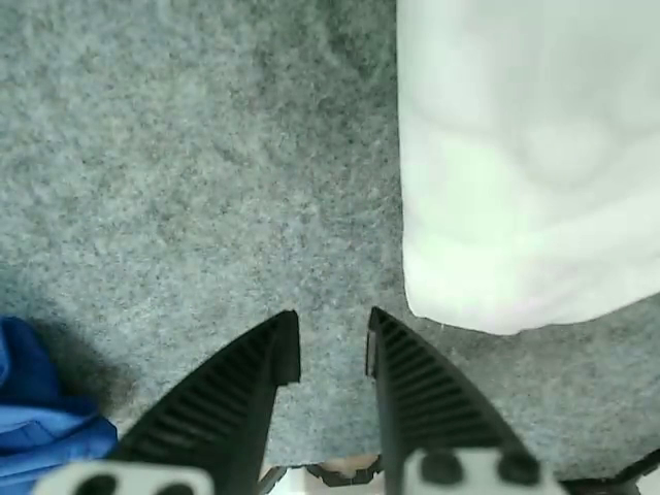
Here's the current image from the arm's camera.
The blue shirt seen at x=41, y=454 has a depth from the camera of 17.2 cm.
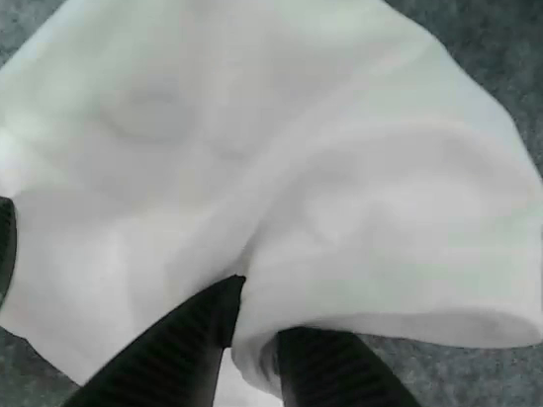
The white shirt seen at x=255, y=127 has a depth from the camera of 13.6 cm.
